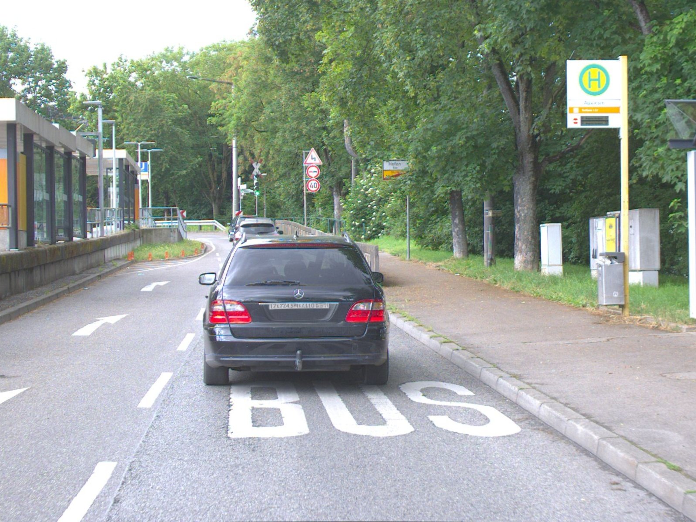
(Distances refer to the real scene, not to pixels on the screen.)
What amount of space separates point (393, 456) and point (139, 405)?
3.36 m

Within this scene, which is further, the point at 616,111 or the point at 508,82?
the point at 508,82

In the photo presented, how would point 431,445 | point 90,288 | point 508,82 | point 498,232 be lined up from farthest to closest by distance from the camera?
1. point 498,232
2. point 508,82
3. point 90,288
4. point 431,445

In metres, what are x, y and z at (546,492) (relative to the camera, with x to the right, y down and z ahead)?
(1.20, 1.39, 9.06)

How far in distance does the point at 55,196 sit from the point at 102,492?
82.3 feet

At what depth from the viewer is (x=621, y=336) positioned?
1836 centimetres

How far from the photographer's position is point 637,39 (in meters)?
23.9

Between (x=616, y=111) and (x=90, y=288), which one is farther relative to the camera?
(x=90, y=288)

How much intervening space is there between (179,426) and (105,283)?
23.7 meters

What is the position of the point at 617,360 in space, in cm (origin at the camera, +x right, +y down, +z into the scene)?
(281, 103, 1555)

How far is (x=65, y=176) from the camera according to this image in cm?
3461

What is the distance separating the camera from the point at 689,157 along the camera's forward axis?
22096mm

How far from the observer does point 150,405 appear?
13101mm

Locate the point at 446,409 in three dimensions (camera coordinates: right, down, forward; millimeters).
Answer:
(852, 1277, 12963)

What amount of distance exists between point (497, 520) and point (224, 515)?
149cm

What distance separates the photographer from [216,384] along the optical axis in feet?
45.6

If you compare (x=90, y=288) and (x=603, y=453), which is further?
(x=90, y=288)

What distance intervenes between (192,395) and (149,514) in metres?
5.24

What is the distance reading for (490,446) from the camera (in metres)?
10.8

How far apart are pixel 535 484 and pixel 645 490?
0.68 metres

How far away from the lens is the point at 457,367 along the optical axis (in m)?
16.7

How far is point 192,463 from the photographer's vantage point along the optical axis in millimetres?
9894

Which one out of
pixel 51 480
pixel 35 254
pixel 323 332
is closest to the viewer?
pixel 51 480
